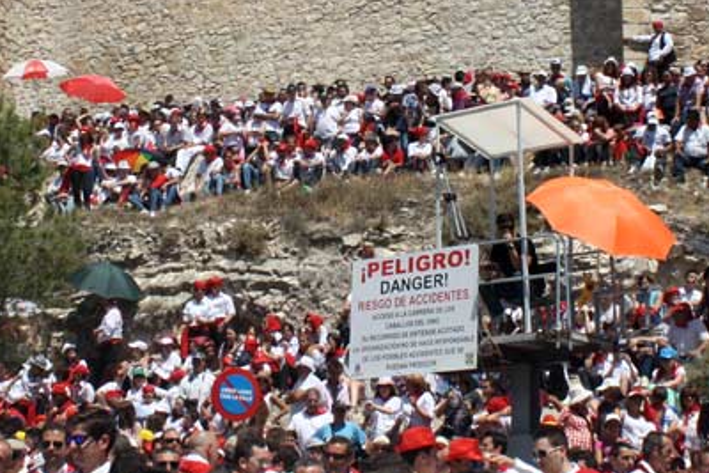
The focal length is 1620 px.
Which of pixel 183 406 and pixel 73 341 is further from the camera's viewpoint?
pixel 73 341

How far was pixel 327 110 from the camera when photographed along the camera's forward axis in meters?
22.8

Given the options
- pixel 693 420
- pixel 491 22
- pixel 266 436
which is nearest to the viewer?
pixel 266 436

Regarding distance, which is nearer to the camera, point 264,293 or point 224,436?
point 224,436

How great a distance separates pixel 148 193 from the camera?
22.6 m

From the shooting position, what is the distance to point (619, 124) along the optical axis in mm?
19745

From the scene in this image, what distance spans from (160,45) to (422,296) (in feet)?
66.2

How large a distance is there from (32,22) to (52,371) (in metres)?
13.7

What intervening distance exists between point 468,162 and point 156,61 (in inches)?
400

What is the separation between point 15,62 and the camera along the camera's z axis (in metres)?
30.8

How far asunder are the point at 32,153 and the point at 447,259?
11472 millimetres

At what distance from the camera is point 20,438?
10400 mm

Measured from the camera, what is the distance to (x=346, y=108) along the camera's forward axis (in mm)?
22839

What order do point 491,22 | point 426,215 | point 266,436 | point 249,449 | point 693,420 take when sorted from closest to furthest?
point 249,449 < point 266,436 < point 693,420 < point 426,215 < point 491,22

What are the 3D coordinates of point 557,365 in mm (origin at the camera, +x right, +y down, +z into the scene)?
(1764, 1120, 14209)

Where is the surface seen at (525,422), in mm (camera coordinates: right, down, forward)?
(1213, 1315, 11618)

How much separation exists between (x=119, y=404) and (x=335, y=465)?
19.0ft

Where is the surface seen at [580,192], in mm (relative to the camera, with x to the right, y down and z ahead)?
(1707, -336, 12259)

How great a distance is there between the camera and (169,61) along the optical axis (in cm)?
3011

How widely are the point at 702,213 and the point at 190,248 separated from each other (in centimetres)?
644

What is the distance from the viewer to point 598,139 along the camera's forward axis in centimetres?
1934

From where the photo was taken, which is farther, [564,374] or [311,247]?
[311,247]

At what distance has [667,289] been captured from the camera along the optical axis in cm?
1633
